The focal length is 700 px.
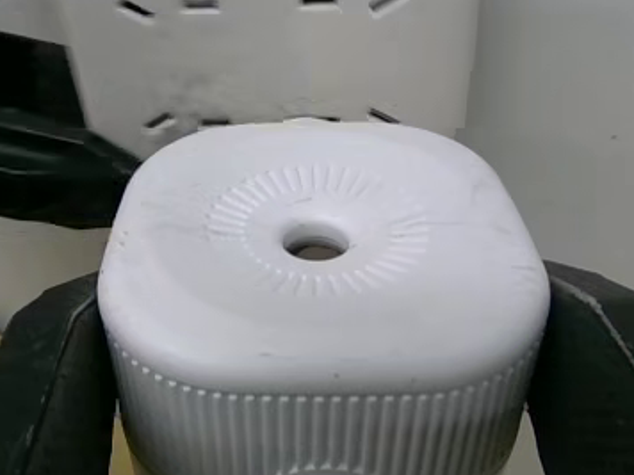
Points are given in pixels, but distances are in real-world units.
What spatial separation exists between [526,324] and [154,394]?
0.141 feet

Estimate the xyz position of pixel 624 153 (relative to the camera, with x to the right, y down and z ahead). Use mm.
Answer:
(69, -19, 162)

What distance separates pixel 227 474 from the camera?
0.265 feet

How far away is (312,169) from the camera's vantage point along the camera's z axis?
0.347 feet

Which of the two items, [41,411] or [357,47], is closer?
[41,411]

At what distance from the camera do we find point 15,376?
6.9 centimetres

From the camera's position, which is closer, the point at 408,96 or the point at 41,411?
the point at 41,411

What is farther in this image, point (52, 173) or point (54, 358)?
point (52, 173)

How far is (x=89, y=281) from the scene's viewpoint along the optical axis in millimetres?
92

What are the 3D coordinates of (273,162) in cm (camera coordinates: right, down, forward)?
(-0.7, -1.2, 10.7)

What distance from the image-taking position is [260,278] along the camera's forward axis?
8.5cm

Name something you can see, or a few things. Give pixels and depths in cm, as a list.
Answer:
- mosquito repellent heater [319,322]: 7.8 cm

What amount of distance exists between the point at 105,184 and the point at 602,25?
0.350 feet

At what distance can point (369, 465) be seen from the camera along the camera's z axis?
0.263ft

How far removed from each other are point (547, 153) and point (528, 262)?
89mm

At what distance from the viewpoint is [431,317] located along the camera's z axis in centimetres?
8.0

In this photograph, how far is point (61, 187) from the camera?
0.450ft

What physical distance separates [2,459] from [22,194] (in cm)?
9.3
